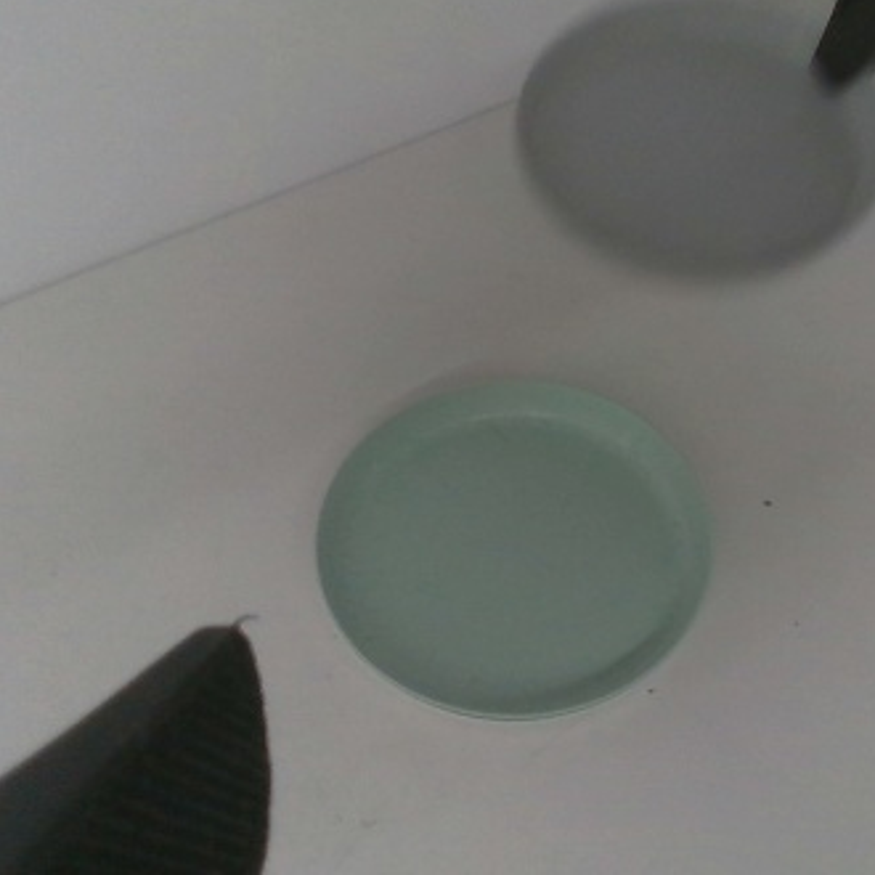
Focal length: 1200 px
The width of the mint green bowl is 0.18 m.
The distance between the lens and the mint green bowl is 0.58 m.
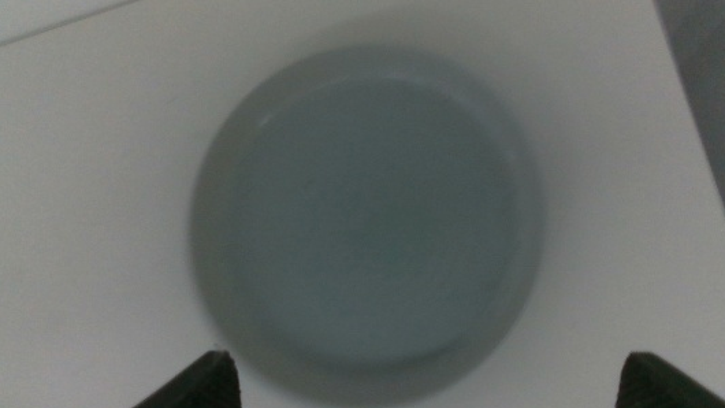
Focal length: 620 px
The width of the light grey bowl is 0.18 m.
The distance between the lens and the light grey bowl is 0.33 m.
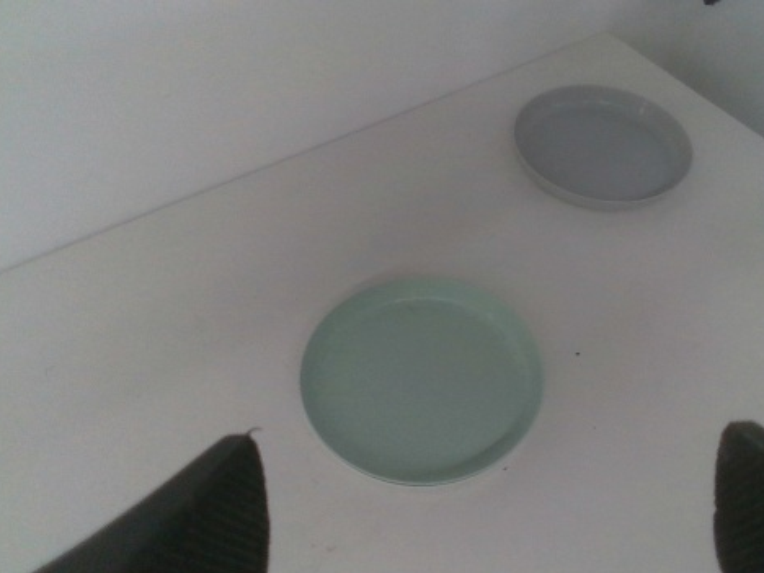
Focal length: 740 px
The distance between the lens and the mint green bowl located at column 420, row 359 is 0.59 m.
